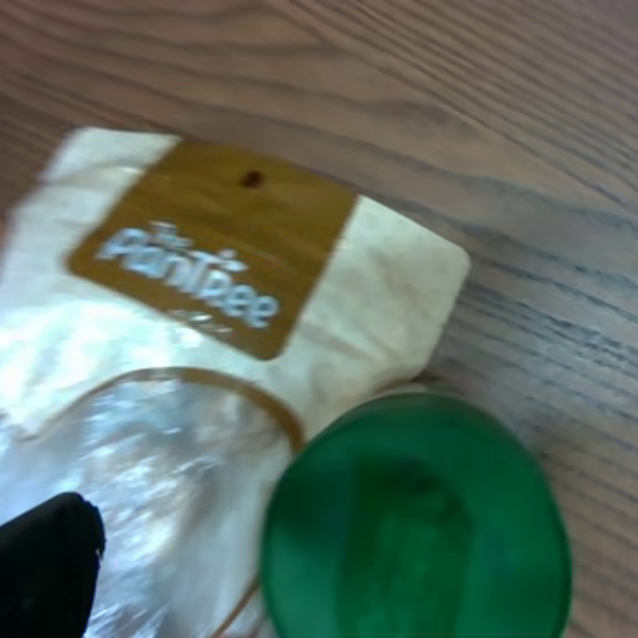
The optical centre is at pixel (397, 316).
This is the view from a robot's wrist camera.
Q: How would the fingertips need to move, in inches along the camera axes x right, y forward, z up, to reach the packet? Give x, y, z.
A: -2.1, 3.0, 1.6
